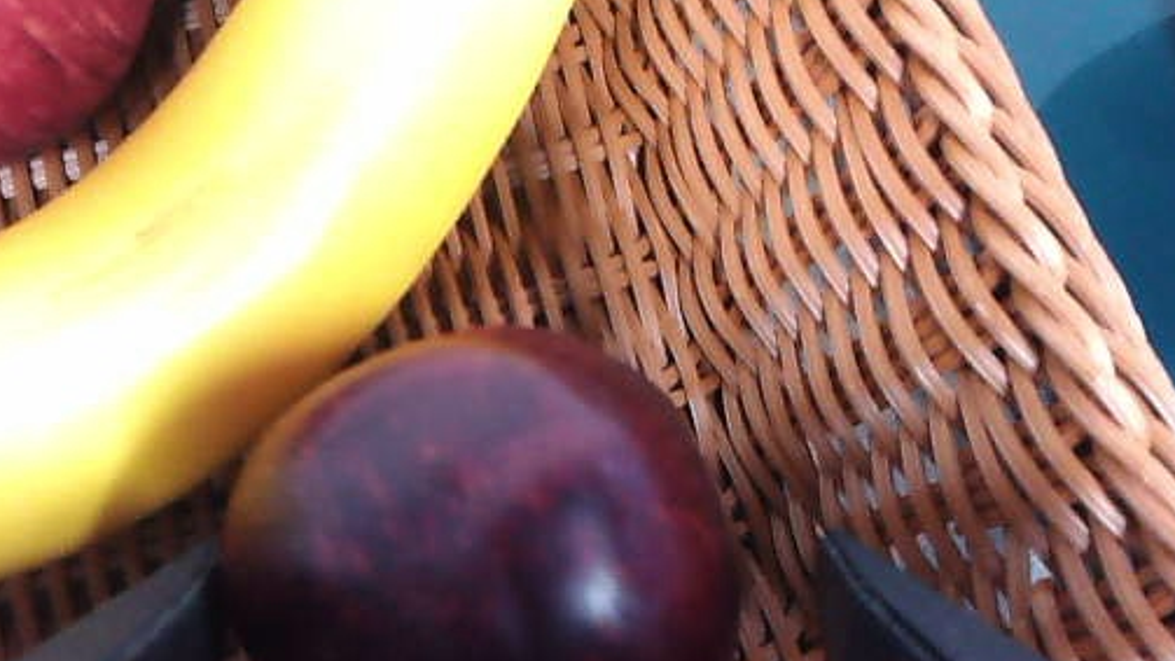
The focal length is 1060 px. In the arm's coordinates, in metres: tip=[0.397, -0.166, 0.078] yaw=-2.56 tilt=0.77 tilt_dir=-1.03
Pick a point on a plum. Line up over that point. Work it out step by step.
Plum: at (482, 594)
Spot straight below the gripper: (535, 567)
Offset right in the picture ~ -0.006 m
Offset up in the picture ~ -0.007 m
Picture right, in the arm's axes = (cos(yaw), sin(yaw)) = (cos(-2.56), sin(-2.56)) = (-0.836, -0.549)
Picture up, in the arm's axes = (-sin(yaw), cos(yaw)) = (0.549, -0.836)
Move = offset right * picture right + offset up * picture up = -0.006 * (-0.836, -0.549) + (-0.007) * (0.549, -0.836) = (0.001, 0.009) m
New position = tip + move = (0.397, -0.166) + (0.001, 0.009) = (0.398, -0.157) m
Distance to move = sqrt(0.001**2 + 0.009**2) = 0.009 m
Already lined up (within 0.02 m)? 0.009 < 0.02, so yes
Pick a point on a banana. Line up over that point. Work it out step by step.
Banana: at (209, 197)
Spot straight below the gripper: (535, 567)
Offset right in the picture ~ -0.041 m
Offset up in the picture ~ 0.044 m
Picture right, in the arm's axes = (cos(yaw), sin(yaw)) = (cos(-2.56), sin(-2.56)) = (-0.836, -0.549)
Picture up, in the arm's axes = (-sin(yaw), cos(yaw)) = (0.549, -0.836)
Move = offset right * picture right + offset up * picture up = -0.041 * (-0.836, -0.549) + 0.044 * (0.549, -0.836) = (0.058, -0.014) m
New position = tip + move = (0.397, -0.166) + (0.058, -0.014) = (0.455, -0.180) m
Distance to move = sqrt(0.058**2 + (-0.014)**2) = 0.060 m
Already lined up (within 0.02 m)? 0.060 >= 0.02, so no
